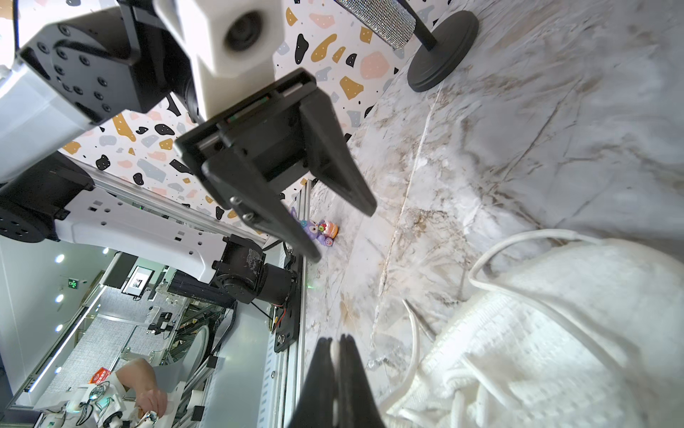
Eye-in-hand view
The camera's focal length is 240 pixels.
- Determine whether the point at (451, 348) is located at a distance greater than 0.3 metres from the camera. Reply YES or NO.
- NO
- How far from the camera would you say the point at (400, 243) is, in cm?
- Approximately 28.2 centimetres
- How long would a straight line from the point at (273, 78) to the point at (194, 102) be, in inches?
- Approximately 2.7 inches
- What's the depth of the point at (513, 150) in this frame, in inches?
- Approximately 8.3 inches
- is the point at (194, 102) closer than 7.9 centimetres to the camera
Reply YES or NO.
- NO
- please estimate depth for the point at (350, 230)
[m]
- Approximately 0.388 metres
